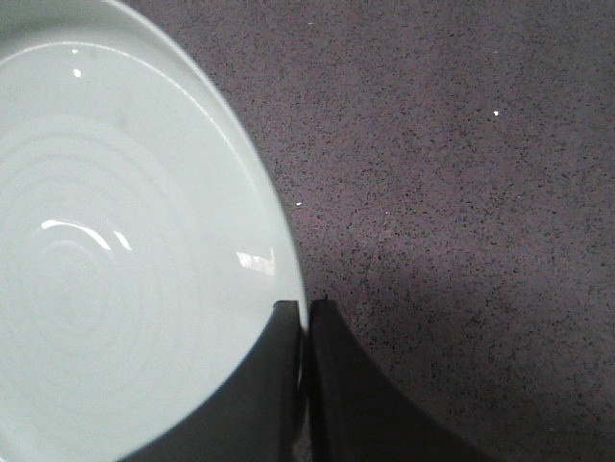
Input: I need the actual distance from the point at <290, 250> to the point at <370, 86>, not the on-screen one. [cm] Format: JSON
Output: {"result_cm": 35.5}
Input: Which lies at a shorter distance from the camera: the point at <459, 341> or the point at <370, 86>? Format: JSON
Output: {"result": "point at <459, 341>"}
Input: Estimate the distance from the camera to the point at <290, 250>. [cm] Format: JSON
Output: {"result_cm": 13.7}
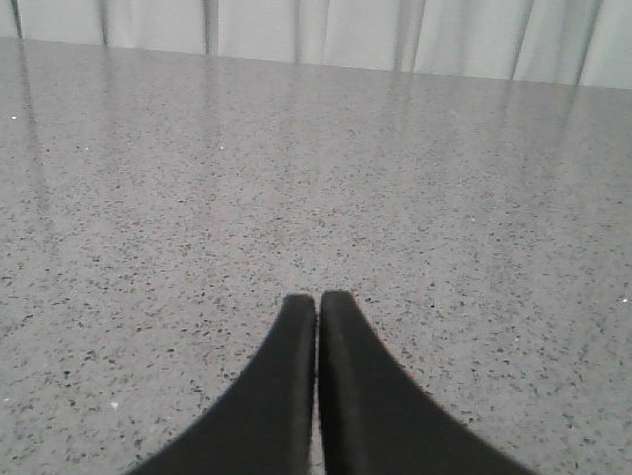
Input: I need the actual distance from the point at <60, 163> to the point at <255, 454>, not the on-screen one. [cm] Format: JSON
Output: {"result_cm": 38.9}
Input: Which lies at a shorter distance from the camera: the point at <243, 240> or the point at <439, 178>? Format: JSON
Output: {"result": "point at <243, 240>"}
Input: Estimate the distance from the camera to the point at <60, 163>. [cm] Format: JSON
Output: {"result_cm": 40.5}
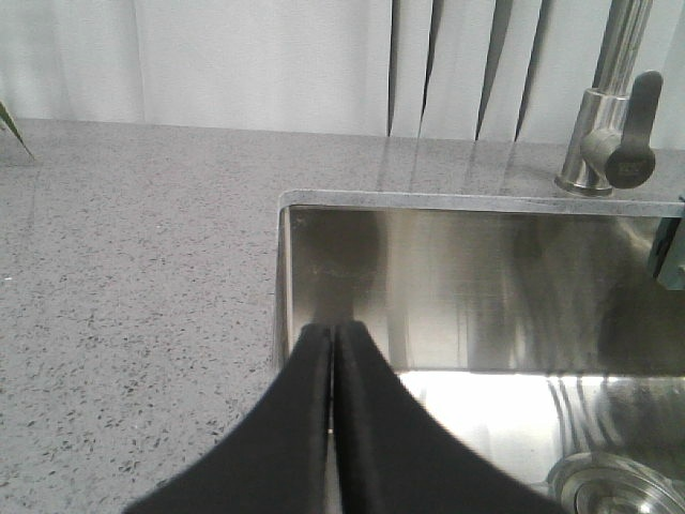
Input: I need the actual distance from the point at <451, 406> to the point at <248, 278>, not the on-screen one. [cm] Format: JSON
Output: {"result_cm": 28.3}
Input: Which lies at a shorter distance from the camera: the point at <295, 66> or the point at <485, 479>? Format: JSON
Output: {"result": "point at <485, 479>"}
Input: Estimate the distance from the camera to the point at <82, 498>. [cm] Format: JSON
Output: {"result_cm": 19.4}
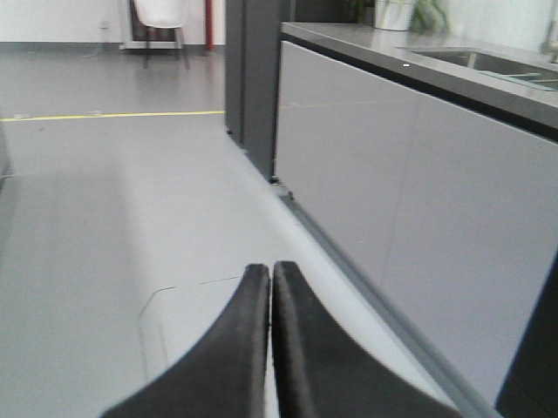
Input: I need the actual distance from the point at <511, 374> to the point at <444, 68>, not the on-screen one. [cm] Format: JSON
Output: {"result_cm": 69.8}
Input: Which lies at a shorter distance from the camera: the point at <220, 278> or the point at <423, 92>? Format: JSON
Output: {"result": "point at <423, 92>"}
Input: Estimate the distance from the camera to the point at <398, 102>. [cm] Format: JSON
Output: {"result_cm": 115.5}
